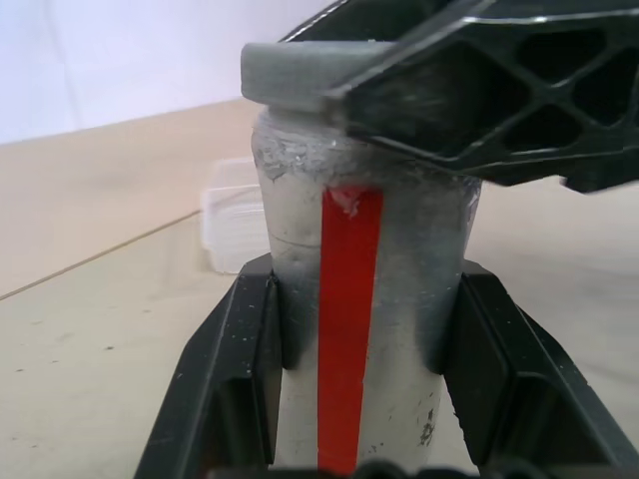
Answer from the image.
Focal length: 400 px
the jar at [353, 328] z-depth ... 2.8 in
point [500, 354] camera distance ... 2.4 in
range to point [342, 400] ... 3.1 in
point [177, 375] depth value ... 2.4 in
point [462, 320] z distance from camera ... 3.0 in
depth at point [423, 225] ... 2.5 in
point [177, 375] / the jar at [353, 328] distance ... 1.2 in
